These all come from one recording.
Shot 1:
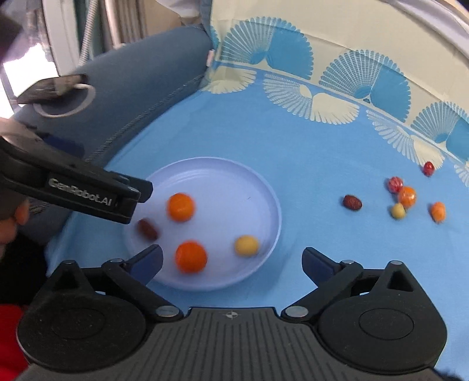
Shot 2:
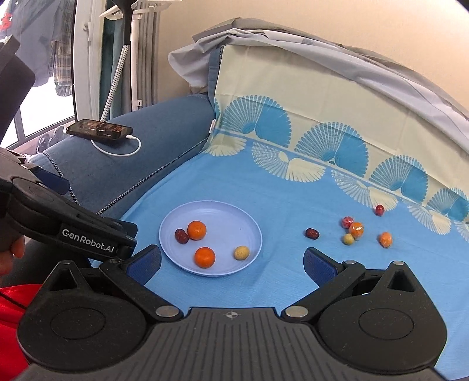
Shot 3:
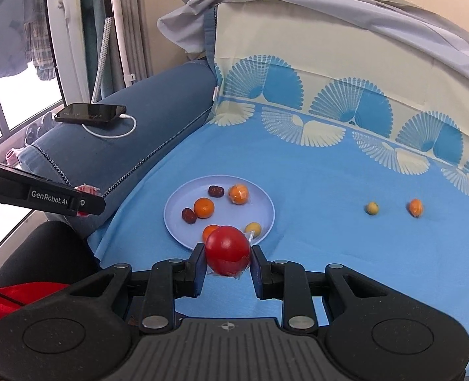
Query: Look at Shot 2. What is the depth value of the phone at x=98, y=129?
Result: It's 405 millimeters away.
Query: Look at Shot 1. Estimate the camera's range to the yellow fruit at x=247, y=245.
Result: Approximately 246 millimeters.
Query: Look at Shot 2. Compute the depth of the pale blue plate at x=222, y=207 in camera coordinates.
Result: It's 490 millimeters away.
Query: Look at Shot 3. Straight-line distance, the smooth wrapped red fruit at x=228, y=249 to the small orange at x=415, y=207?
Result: Looks like 523 millimeters.
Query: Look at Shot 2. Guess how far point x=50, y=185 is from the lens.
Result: It's roughly 171 millimeters from the lens.
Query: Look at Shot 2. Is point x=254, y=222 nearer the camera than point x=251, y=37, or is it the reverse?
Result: I'd say point x=254, y=222.
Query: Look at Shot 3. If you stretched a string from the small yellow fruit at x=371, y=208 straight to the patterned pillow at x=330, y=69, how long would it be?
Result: It comes to 445 millimeters.
